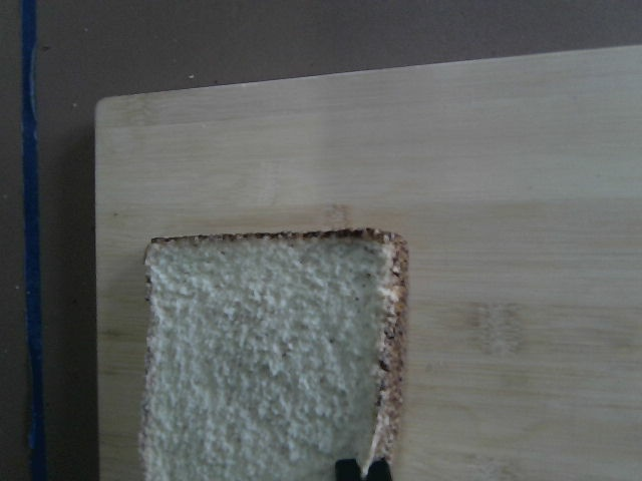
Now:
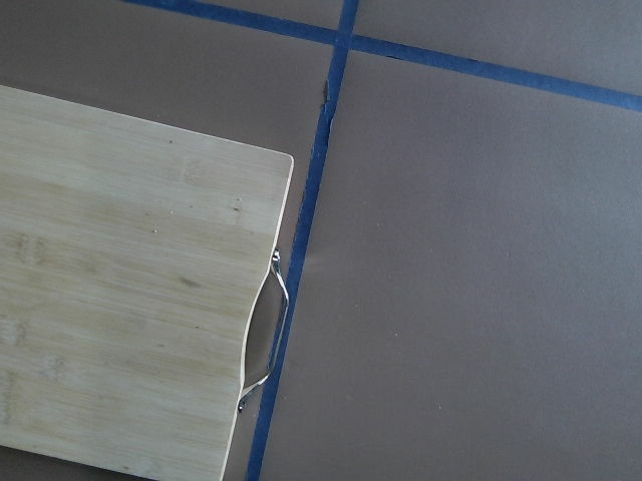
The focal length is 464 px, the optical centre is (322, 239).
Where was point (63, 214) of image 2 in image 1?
[545, 253]
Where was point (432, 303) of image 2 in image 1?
out of view
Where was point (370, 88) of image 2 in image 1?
out of view
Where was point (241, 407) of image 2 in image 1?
out of view
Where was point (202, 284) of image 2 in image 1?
out of view
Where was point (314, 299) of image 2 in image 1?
out of view
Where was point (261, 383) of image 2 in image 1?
out of view
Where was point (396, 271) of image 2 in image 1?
out of view
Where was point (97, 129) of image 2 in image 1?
[572, 88]
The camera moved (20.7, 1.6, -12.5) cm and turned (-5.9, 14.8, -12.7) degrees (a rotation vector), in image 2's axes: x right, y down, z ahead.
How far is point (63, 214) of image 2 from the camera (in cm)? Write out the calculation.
Match in image 1: (545, 253)
Lens distortion: small
Without the rotation = (545, 253) rotated by (5.9, -14.8, 12.7) degrees = (409, 238)
Shift in x = 409 - 63 = 346 px
Pixels from centre = 409 - 322 = 87 px
Depth = (focal length * move right - pixels from centre * move ahead) / shift = (464 * 20.7 - 87 * (-12.5)) / 346 = (9604.8 - (-1087.5)) / 346 = 10692.3 / 346 = 30.9 cm
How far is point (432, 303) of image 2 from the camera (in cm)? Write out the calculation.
Match in image 1: out of view, so can't triangulate
Estimated depth ≈ 33.0 cm
